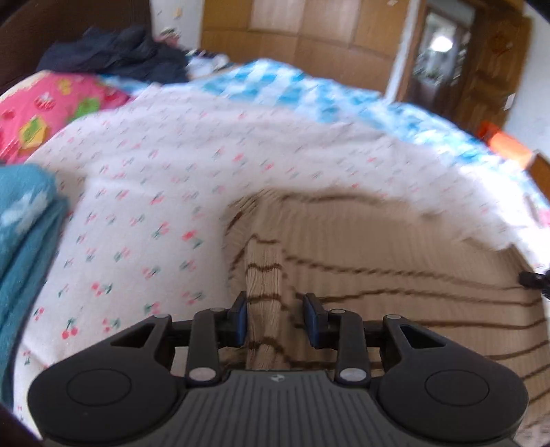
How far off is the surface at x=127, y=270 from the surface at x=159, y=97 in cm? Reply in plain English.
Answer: Best guess: 48.5 cm.
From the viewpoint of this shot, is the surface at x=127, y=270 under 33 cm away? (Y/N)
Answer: Y
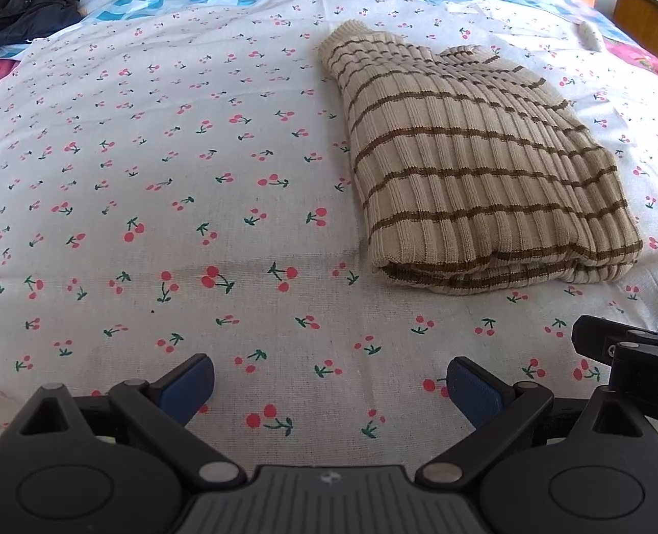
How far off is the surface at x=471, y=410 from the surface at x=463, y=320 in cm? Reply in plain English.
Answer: Best guess: 7.9 cm.
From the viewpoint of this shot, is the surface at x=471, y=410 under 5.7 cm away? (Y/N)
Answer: N
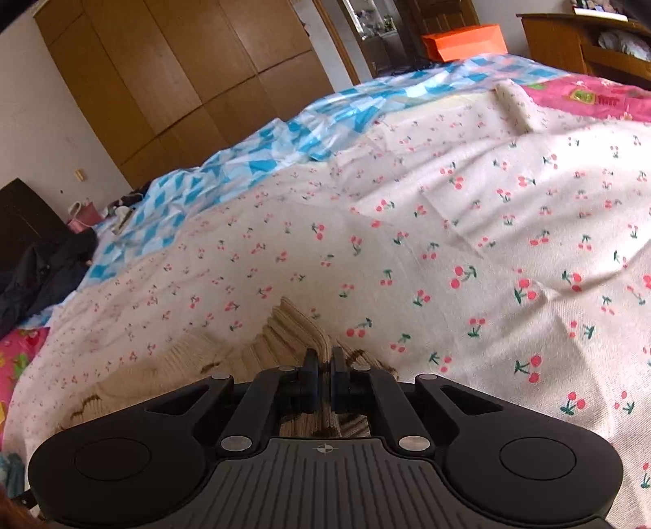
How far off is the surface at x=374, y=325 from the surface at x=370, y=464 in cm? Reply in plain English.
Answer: Best guess: 14.9 cm.
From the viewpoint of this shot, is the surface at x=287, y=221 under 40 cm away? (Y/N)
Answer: Y
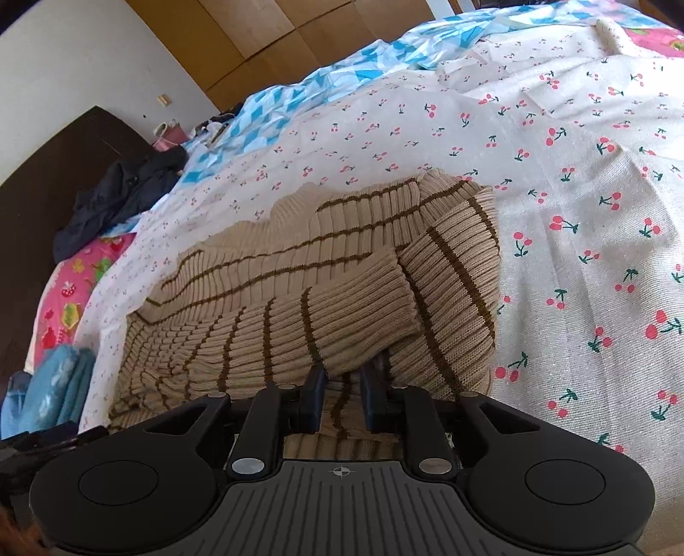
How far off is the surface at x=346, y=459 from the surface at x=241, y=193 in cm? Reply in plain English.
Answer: Best guess: 37.3 cm.
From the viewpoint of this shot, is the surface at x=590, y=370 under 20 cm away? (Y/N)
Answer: Y
